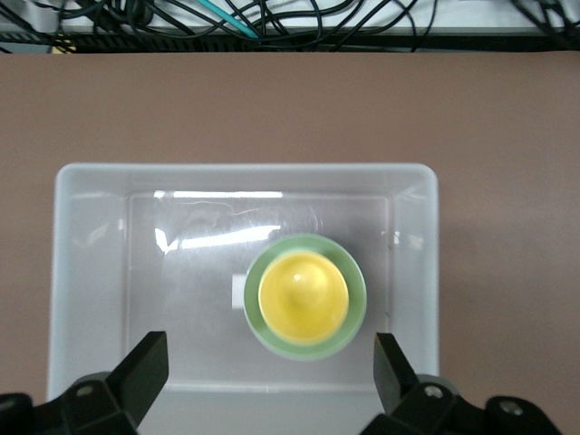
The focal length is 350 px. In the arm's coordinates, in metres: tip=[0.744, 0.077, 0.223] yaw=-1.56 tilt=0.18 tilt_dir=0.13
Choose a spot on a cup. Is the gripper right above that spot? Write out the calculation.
Cup: pixel (303, 296)
Going straight down, the gripper lands at: (285, 308)
Gap right in the image ≈ 0.016 m
Gap up in the image ≈ 0.009 m
Image right, in the arm's axes = (cos(yaw), sin(yaw)) = (cos(-1.56), sin(-1.56)) = (0.011, -1.000)
Image up, in the arm's axes = (-sin(yaw), cos(yaw)) = (1.000, 0.011)
Move = gap right × image right + gap up × image up = 0.016 × (0.011, -1.000) + 0.009 × (1.000, 0.011) = (0.009, -0.016) m
Target = tip + move = (0.744, 0.077) + (0.009, -0.016) = (0.753, 0.061) m
Distance to move = √(0.009² + (-0.016)²) = 0.018 m
Lined up (within 0.02 m)? 0.018 < 0.02, so yes
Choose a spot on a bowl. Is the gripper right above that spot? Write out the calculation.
Bowl: pixel (356, 304)
Going straight down, the gripper lands at: (285, 308)
Gap right in the image ≈ 0.066 m
Gap up in the image ≈ -0.003 m
Image right, in the arm's axes = (cos(yaw), sin(yaw)) = (cos(-1.56), sin(-1.56)) = (0.011, -1.000)
Image up, in the arm's axes = (-sin(yaw), cos(yaw)) = (1.000, 0.011)
Move = gap right × image right + gap up × image up = 0.066 × (0.011, -1.000) + (-0.003) × (1.000, 0.011) = (-0.002, -0.066) m
Target = tip + move = (0.744, 0.077) + (-0.002, -0.066) = (0.742, 0.011) m
Distance to move = √((-0.002)² + (-0.066)²) = 0.066 m
Lined up (within 0.02 m)? 0.066 ≥ 0.02, so no
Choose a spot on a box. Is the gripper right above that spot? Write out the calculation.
Box: pixel (91, 173)
Going straight down, the gripper lands at: (285, 308)
Gap right in the image ≈ -0.169 m
Gap up in the image ≈ 0.122 m
Image right, in the arm's axes = (cos(yaw), sin(yaw)) = (cos(-1.56), sin(-1.56)) = (0.011, -1.000)
Image up, in the arm's axes = (-sin(yaw), cos(yaw)) = (1.000, 0.011)
Move = gap right × image right + gap up × image up = -0.169 × (0.011, -1.000) + 0.122 × (1.000, 0.011) = (0.120, 0.170) m
Target = tip + move = (0.744, 0.077) + (0.120, 0.170) = (0.864, 0.247) m
Distance to move = √(0.120² + 0.170²) = 0.208 m
Lined up (within 0.02 m)? 0.208 ≥ 0.02, so no
